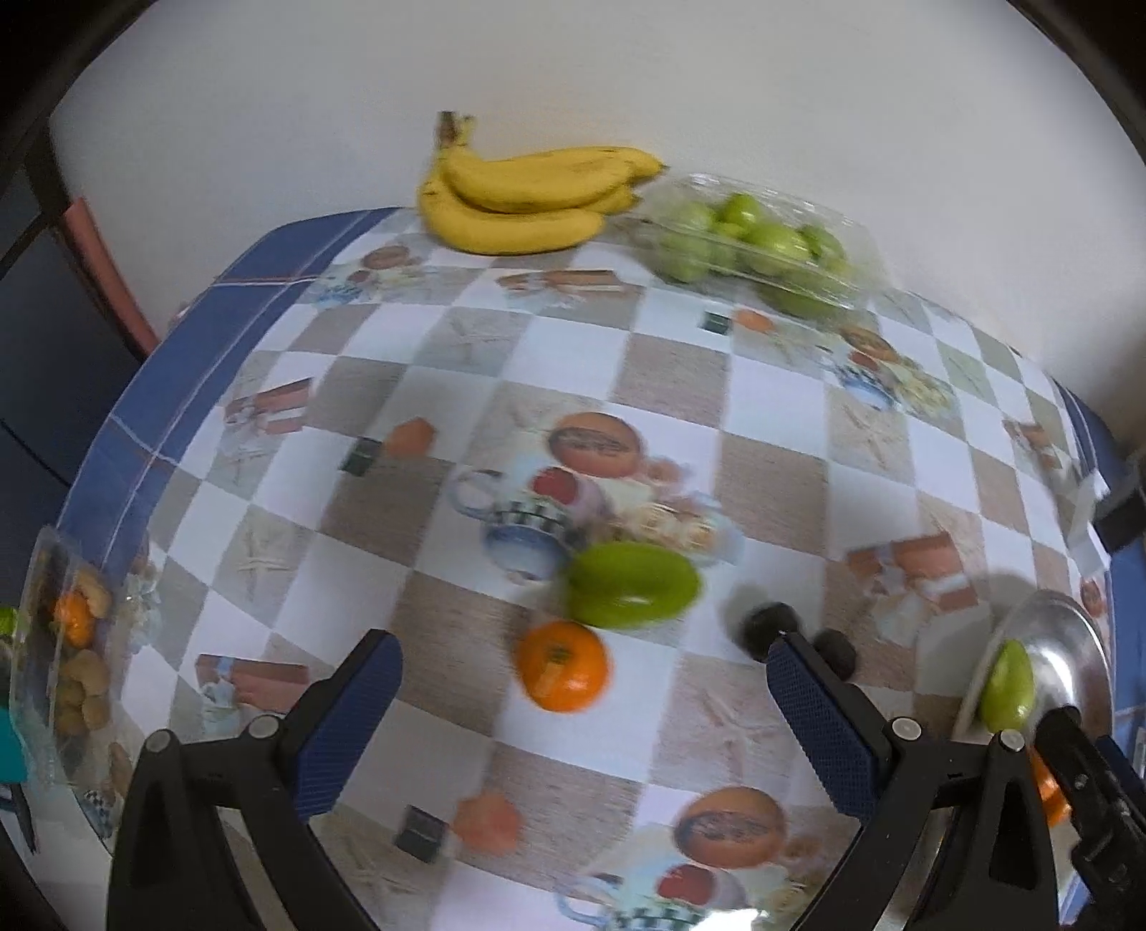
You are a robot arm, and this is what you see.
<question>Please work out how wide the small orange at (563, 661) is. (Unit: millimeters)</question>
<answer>About 34 mm</answer>
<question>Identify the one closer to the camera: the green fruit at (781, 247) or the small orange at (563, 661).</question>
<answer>The small orange</answer>
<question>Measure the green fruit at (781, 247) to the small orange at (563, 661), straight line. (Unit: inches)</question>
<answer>About 12.0 in</answer>
